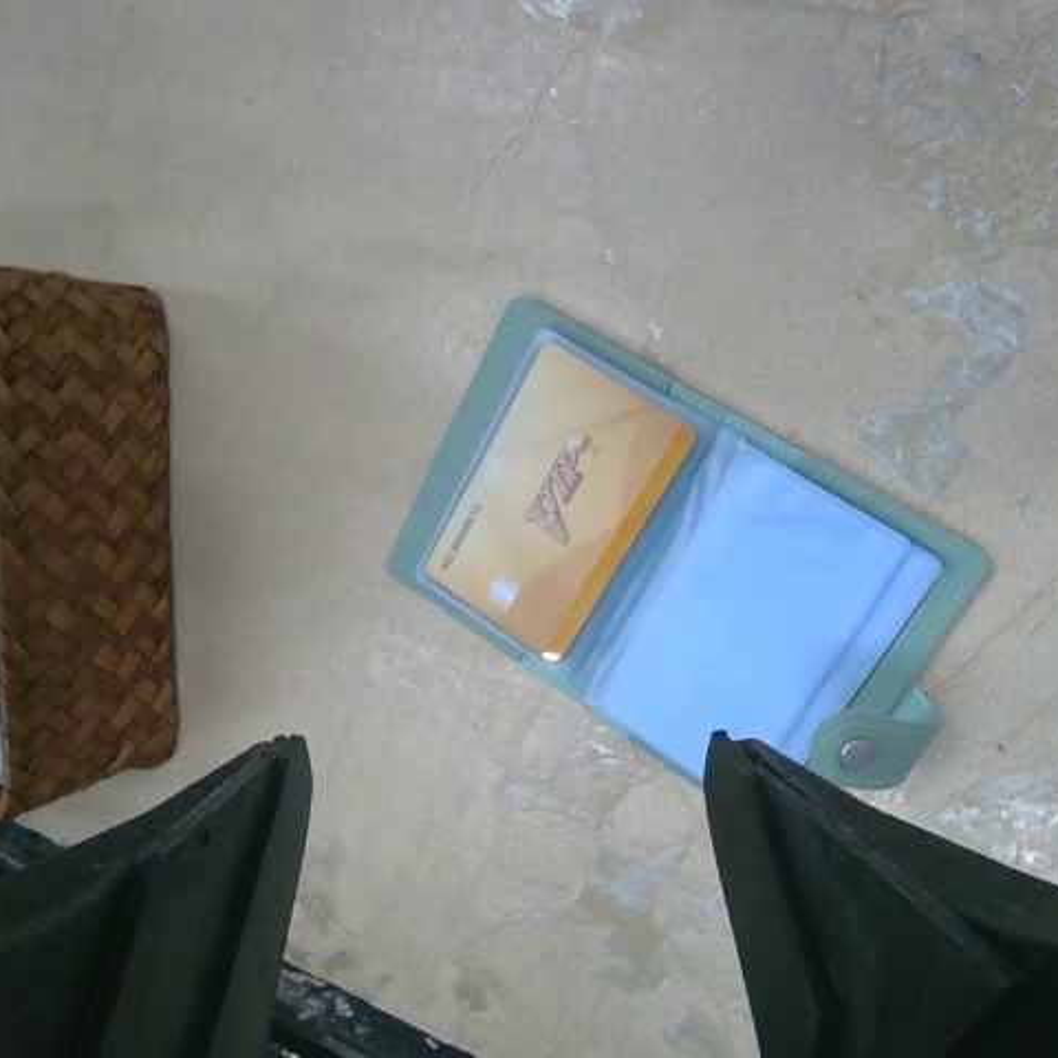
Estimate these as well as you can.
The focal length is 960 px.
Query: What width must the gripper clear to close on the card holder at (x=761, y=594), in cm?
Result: 10.2 centimetres
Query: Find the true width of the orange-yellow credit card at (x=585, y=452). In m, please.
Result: 0.056 metres
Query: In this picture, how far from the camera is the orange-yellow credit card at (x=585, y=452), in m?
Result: 0.294 metres
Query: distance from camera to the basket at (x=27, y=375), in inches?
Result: 12.1 inches
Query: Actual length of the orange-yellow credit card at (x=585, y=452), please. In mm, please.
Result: 86 millimetres
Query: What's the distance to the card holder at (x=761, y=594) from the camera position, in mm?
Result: 282 millimetres
